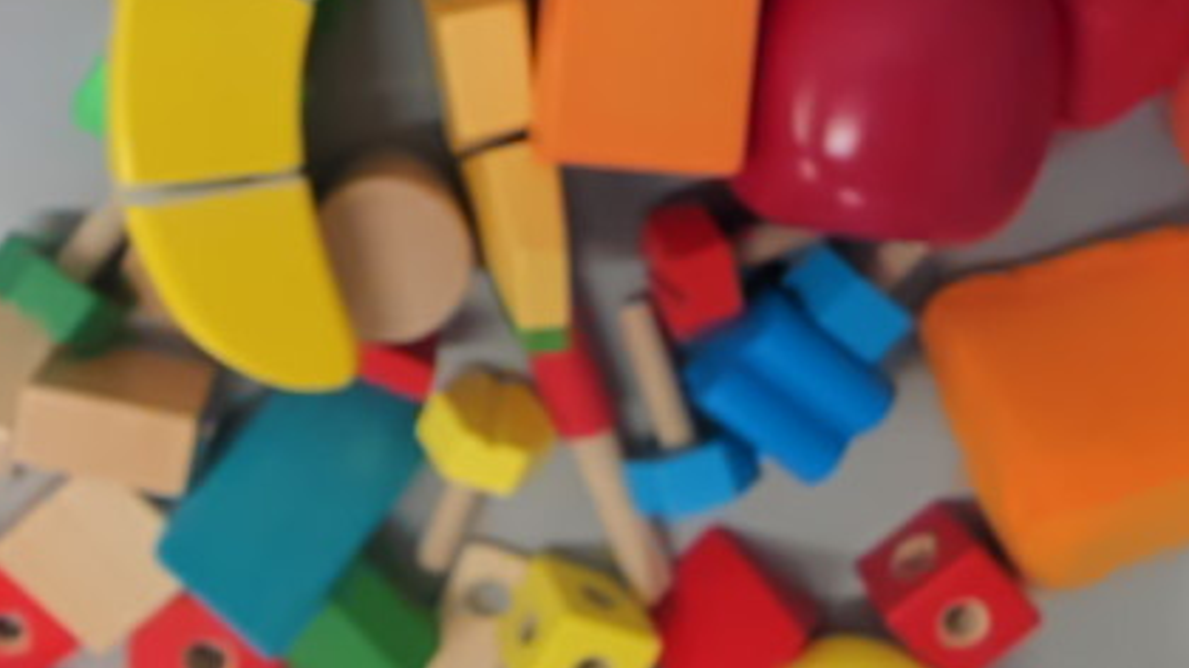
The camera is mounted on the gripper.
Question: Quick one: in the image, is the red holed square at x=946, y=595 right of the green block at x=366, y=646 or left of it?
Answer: right

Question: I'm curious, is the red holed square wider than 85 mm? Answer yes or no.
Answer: no

